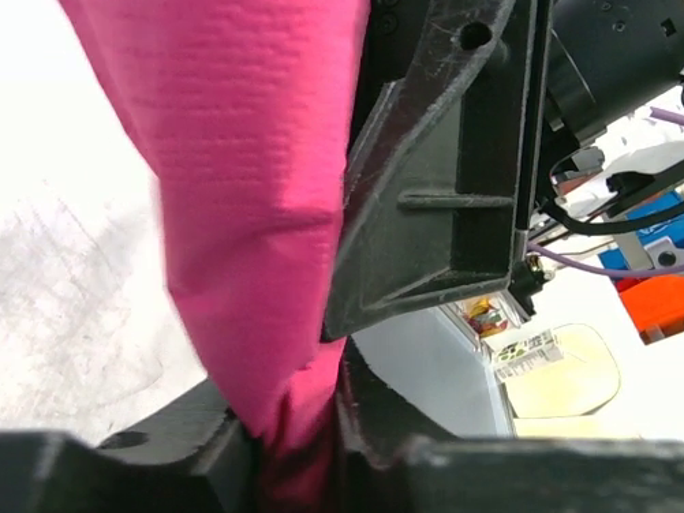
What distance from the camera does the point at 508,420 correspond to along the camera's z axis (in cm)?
90.0

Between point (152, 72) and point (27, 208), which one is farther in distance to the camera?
point (27, 208)

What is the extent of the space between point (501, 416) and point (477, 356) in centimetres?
10.9

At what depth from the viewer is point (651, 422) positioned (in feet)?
7.43

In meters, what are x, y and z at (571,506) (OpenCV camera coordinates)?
(0.013, 0.015, 0.031)

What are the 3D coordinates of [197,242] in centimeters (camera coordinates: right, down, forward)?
(-2.2, -0.2, 8.2)

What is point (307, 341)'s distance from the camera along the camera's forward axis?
8.8cm

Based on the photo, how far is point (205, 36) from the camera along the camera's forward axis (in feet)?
0.23

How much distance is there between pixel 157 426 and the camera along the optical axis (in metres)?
0.08

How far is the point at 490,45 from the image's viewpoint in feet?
0.41

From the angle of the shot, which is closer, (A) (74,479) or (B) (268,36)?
(A) (74,479)

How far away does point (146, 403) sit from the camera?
0.34 m

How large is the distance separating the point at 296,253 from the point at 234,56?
0.03 metres

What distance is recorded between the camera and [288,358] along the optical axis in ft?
0.29

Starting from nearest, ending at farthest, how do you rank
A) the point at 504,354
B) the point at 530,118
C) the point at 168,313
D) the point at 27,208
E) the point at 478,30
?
the point at 478,30 → the point at 530,118 → the point at 27,208 → the point at 168,313 → the point at 504,354

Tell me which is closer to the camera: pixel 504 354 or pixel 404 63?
pixel 404 63

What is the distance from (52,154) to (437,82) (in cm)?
35.5

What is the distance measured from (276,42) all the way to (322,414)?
0.203 feet

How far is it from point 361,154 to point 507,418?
0.89m

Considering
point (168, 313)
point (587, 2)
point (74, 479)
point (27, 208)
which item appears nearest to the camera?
point (74, 479)

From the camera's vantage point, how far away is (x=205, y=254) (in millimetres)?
83

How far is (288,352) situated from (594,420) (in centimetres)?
250.1

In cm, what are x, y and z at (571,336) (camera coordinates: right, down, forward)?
(104.0, 36.4, 244.9)
